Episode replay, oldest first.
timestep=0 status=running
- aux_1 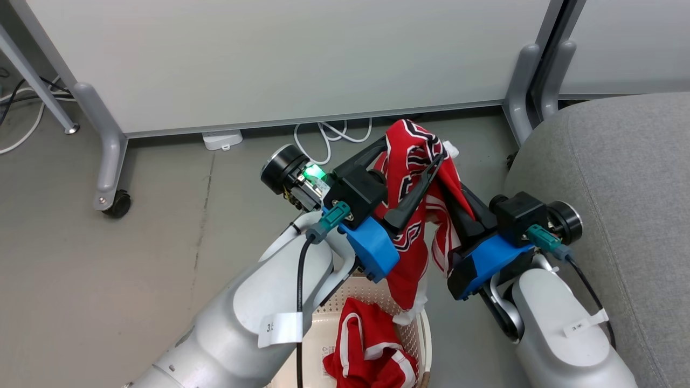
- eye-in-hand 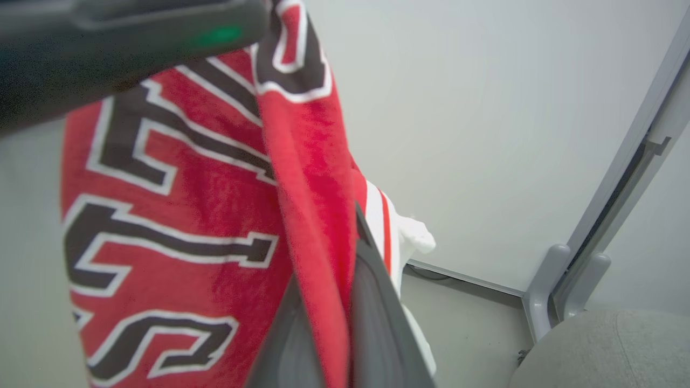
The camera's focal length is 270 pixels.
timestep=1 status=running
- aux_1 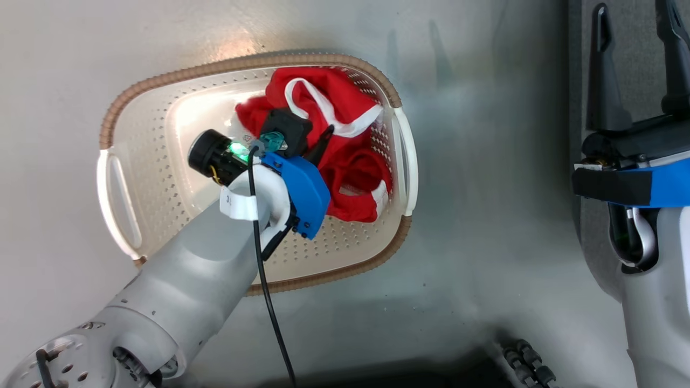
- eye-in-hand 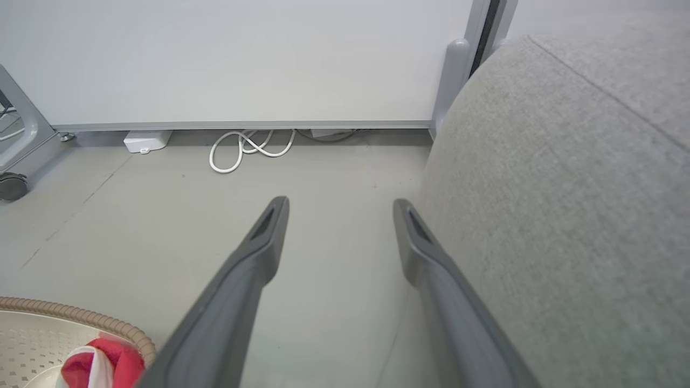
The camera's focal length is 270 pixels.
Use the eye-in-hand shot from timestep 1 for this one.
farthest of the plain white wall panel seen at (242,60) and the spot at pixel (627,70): plain white wall panel seen at (242,60)
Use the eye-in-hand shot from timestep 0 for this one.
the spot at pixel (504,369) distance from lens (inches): 22
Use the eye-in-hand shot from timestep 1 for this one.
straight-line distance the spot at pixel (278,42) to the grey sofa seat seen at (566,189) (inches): 20
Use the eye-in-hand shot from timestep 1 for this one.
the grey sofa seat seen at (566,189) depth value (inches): 4
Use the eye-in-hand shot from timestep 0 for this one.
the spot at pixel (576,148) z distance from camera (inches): 19
